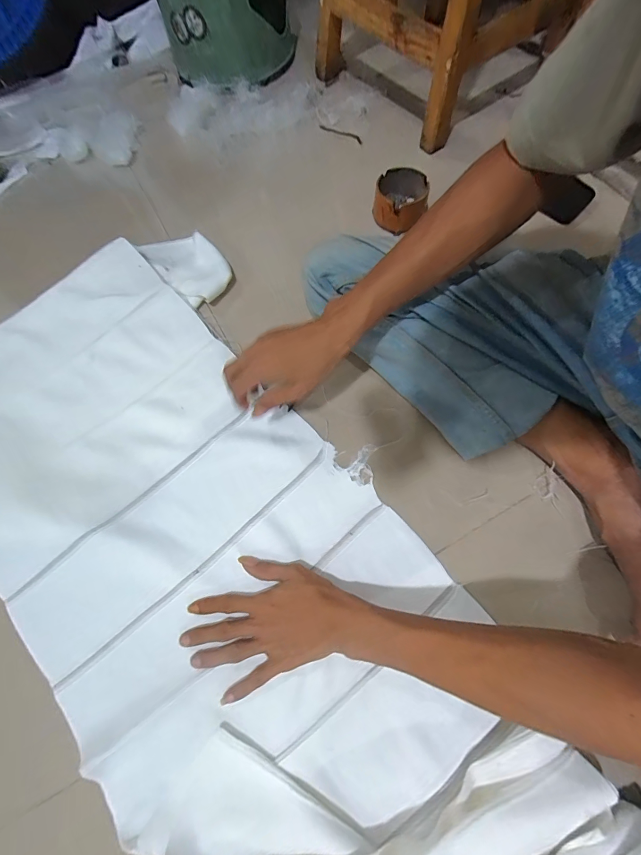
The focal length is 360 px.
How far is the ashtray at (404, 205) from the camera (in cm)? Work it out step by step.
Opposite edges: (399, 167), (398, 235)
Actual size ≈ 10.6 cm
Apparent size = √((399 − 398)² + (235 − 167)²) = 68 px
Depth = focal length × actual size / apparent size = 360 × 10.6 / 68 = 56.1 cm
